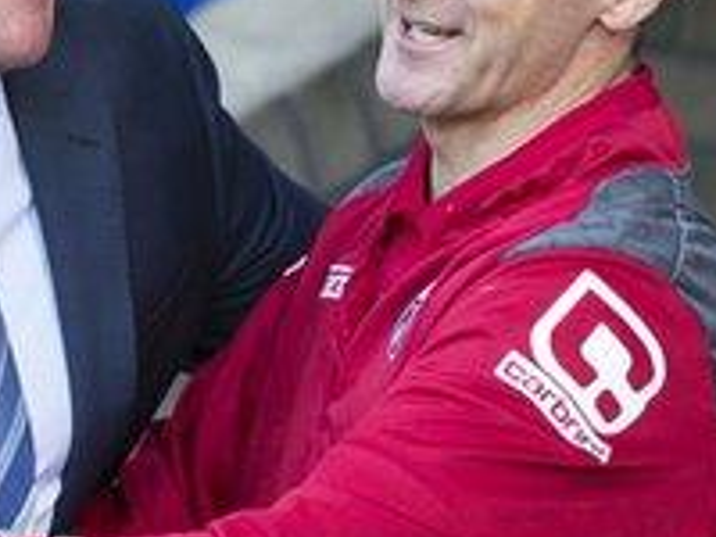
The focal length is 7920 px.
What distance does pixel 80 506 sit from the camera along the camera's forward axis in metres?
6.09

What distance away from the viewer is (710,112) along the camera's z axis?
9.98 m

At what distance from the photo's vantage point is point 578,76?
5.89 m

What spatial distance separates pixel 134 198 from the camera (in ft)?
20.4

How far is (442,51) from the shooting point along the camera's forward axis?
5.82 m

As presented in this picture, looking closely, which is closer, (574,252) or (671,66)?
(574,252)

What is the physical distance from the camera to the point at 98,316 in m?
6.01

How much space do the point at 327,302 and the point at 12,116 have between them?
0.28m

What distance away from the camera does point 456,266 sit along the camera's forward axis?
18.6ft

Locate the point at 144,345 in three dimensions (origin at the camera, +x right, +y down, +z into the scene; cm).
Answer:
(-17, 6, 619)

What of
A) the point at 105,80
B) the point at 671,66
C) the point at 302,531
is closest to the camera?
the point at 302,531

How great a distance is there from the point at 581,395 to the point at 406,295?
1.43 feet

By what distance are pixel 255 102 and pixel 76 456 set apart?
3259 mm

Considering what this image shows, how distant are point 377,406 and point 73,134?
2.51 feet

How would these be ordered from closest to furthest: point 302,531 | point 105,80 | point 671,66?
point 302,531, point 105,80, point 671,66

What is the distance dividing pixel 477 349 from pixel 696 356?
175mm

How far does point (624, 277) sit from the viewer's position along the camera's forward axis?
17.9 ft

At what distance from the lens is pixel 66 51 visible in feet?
20.7

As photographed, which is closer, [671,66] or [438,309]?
[438,309]

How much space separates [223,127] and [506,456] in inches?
53.4

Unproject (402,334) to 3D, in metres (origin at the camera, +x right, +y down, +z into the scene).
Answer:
(0.03, 0.05, 5.68)

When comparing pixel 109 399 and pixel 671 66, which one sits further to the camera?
pixel 671 66

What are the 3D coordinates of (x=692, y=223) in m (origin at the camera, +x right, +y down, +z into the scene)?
(0.24, -0.03, 5.65)
